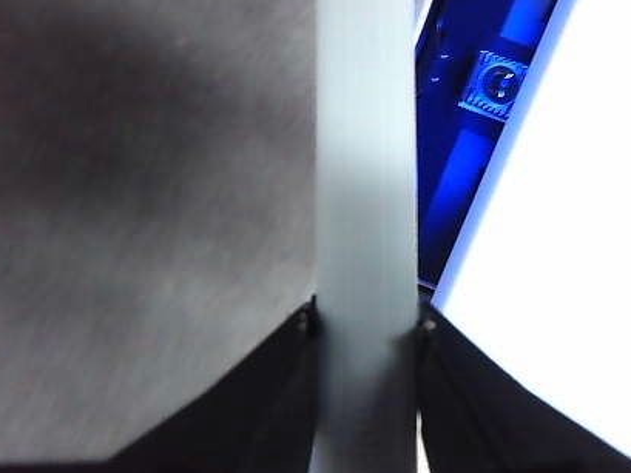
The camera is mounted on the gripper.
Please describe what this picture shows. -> A blurry, pale cylindrical object stands upright in the centre between two dark gripper fingers, with a grey surface on the left and a blue-lit component beside a bright white panel on the right.
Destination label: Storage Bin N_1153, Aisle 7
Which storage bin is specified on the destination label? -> Storage Bin N_1153
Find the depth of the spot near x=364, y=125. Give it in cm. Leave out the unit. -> 11.3
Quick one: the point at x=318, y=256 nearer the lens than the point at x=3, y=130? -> Yep
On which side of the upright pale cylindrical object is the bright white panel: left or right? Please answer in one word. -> Right
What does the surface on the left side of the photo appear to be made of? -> It appears to be made of a soft, grey, fabric-like material, possibly carpet.
